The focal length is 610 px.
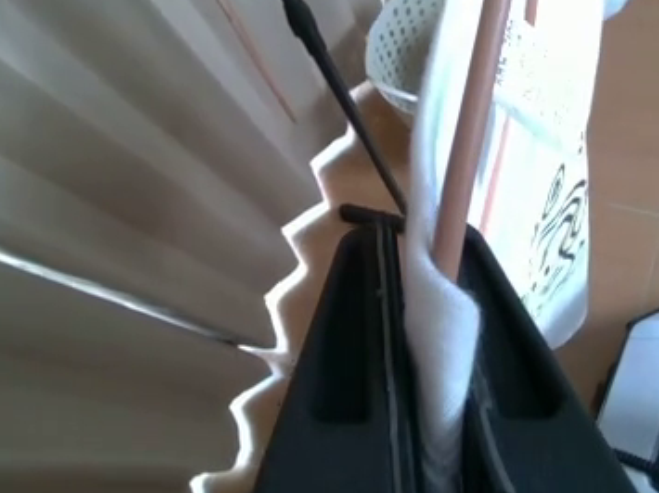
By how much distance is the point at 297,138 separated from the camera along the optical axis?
1.459m

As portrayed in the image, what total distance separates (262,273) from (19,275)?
69.9 cm

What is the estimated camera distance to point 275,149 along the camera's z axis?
1.340 metres

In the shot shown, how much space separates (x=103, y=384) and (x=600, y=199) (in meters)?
1.122

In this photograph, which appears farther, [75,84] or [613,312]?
[613,312]

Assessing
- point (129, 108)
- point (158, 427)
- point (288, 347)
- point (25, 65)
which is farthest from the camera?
point (288, 347)

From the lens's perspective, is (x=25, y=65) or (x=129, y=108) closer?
(x=25, y=65)

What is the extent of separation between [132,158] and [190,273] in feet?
0.995

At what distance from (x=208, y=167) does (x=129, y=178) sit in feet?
0.800

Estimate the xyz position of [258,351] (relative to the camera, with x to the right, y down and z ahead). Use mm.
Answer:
(-169, 254, 1467)

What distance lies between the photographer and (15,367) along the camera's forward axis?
868 millimetres

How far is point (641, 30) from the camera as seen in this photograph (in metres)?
1.489

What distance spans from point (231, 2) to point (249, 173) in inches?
14.45

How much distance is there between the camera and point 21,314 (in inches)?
33.66

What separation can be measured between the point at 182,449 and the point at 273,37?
2.878 ft

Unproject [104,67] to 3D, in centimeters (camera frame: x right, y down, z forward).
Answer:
(-32.6, -26.1, 90.9)

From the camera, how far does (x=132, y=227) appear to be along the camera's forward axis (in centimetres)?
105.8

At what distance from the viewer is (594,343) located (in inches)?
50.37

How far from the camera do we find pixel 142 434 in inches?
45.31

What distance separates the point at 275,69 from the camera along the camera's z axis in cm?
129.4

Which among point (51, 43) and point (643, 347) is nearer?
point (51, 43)

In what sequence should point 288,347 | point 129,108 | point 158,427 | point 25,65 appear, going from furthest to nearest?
point 288,347
point 158,427
point 129,108
point 25,65

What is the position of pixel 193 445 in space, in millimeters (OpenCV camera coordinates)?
(-294, 435, 1319)
